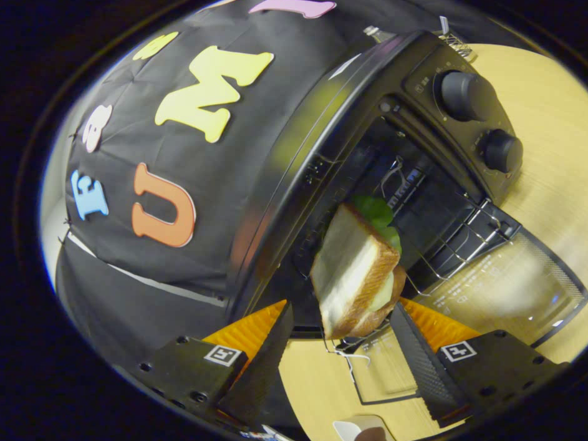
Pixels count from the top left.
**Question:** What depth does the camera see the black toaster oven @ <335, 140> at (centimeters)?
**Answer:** 8.2

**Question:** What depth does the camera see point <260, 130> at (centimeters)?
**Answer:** 51.2

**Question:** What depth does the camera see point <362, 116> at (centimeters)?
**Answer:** 7.4

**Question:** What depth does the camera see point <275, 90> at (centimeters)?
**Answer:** 45.7

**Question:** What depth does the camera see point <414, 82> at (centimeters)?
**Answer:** 6.1

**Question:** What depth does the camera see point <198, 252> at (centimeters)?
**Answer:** 68.9

